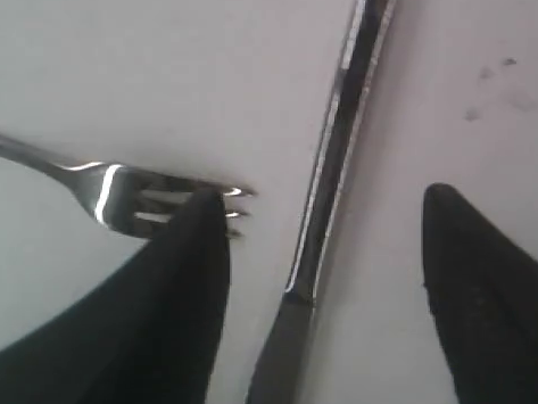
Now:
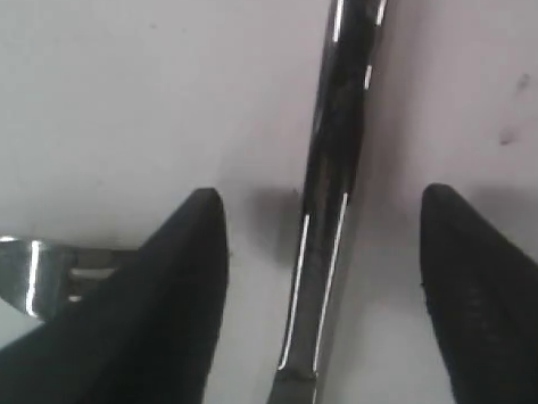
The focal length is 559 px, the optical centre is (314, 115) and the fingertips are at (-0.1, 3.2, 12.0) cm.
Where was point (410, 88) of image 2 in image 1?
[401, 74]
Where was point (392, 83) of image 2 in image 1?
[390, 74]
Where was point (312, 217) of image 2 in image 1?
[325, 172]
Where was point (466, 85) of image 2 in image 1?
[442, 74]
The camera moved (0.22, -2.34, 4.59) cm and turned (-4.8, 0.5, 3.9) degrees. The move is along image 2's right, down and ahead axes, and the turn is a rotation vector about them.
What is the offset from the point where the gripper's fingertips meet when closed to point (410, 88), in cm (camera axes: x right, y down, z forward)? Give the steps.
Match in image 1: (401, 74)
Lens distortion: small
Corrected for the turn = (401, 74) rotated by (4.8, -0.5, -3.9) degrees = (392, 21)
Parallax in y = 21 - 88 = -67 px
Pixels from centre = 21 - 115 = -94 px
Depth = (focal length * move down - pixels from centre * move ahead) / parallax = (559 * (-2.34) - (-94) * 4.59) / (-67) = (-1308.06 - (-431.46)) / (-67) = -876.6 / (-67) = 13.1 cm
Right of the camera = (x - centre x) * depth / focal length = (410 - 314) * 13.1 / 559 = 2.2 cm
Down from the camera = (y - centre y) * depth / focal length = (88 - 115) * 13.1 / 559 = -0.6 cm
From the fingertips = (right, down, depth) - fingertips = (2.2, -0.6, 13.1) - (-0.1, 3.2, 12.0) = (2.3, -3.8, 1.1) cm
Between the fingers? no
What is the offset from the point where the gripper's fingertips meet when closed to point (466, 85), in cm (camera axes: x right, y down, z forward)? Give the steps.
Match in image 1: (442, 74)
Lens distortion: small
Corrected for the turn = (442, 74) rotated by (4.8, -0.5, -3.9) degrees = (433, 18)
Parallax in y = 18 - 85 = -67 px
Pixels from centre = 18 - 115 = -97 px
Depth = (focal length * move down - pixels from centre * move ahead) / parallax = (559 * (-2.34) - (-97) * 4.59) / (-67) = (-1308.06 - (-445.23)) / (-67) = -862.83 / (-67) = 12.9 cm
Right of the camera = (x - centre x) * depth / focal length = (466 - 314) * 12.9 / 559 = 3.5 cm
Down from the camera = (y - centre y) * depth / focal length = (85 - 115) * 12.9 / 559 = -0.7 cm
From the fingertips = (right, down, depth) - fingertips = (3.5, -0.7, 12.9) - (-0.1, 3.2, 12.0) = (3.6, -3.9, 0.9) cm
Between the fingers? no
